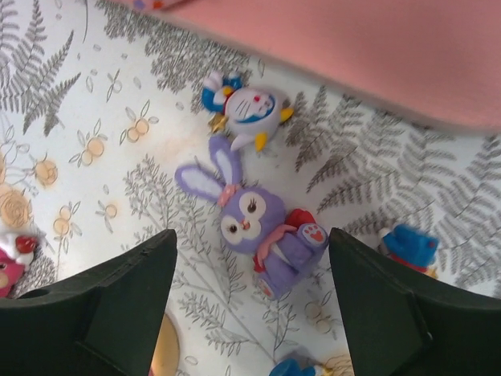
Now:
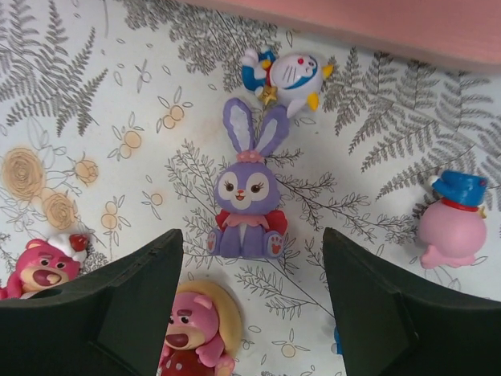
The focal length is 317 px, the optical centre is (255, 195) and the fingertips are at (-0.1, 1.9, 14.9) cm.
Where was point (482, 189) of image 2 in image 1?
[432, 250]
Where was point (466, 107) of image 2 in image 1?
[429, 161]
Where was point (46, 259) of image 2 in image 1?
out of view
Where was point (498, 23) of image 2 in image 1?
[459, 84]
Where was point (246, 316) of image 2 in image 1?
[184, 345]
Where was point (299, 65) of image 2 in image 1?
[254, 102]
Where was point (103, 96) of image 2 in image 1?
[73, 99]
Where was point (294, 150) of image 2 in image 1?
[252, 181]
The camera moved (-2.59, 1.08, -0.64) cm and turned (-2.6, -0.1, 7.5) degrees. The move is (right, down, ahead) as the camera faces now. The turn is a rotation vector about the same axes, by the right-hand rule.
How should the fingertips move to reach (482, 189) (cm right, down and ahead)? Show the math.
In image 1: (432, 250)
Lens distortion: small
Without the rotation = (432, 250) rotated by (2.6, 0.1, -7.5) degrees = (437, 212)
Shift in x = 437 - 482 = -45 px
Pixels from centre = 437 - 255 = 182 px
Depth = (focal length · move right - pixels from centre · move ahead) / shift = (317 · (-2.59) - 182 · (-0.64)) / (-45) = (-821.03 - (-116.48)) / (-45) = -704.55 / (-45) = 15.7 cm
Right of the camera ≈ 11.4 cm
Down from the camera ≈ -0.3 cm
Offset = (right, down, depth) - fingertips = (11.4, -0.3, 15.7) - (-0.1, 1.9, 14.9) = (11.5, -2.2, 0.8) cm
Between the fingers? no
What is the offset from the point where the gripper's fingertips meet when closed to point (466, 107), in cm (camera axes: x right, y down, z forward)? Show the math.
In image 1: (429, 161)
Lens distortion: small
Without the rotation = (429, 161) rotated by (2.6, 0.1, -7.5) degrees = (424, 124)
Shift in x = 424 - 466 = -42 px
Pixels from centre = 424 - 255 = 169 px
Depth = (focal length · move right - pixels from centre · move ahead) / shift = (317 · (-2.59) - 169 · (-0.64)) / (-42) = (-821.03 - (-108.16)) / (-42) = -712.87 / (-42) = 17.0 cm
Right of the camera ≈ 11.5 cm
Down from the camera ≈ -4.8 cm
Offset = (right, down, depth) - fingertips = (11.5, -4.8, 17.0) - (-0.1, 1.9, 14.9) = (11.6, -6.7, 2.1) cm
Between the fingers? no
